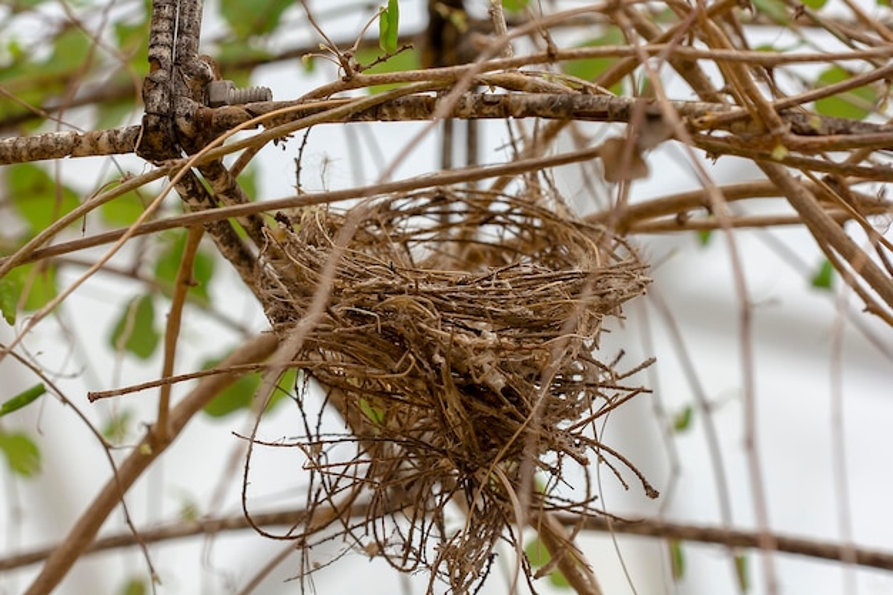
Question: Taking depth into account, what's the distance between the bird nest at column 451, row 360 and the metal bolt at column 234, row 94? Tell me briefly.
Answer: About 75 millimeters apart.

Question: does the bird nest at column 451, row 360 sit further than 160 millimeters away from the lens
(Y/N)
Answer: Y

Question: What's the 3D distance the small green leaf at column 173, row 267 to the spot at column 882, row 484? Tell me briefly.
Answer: About 370 millimeters apart.

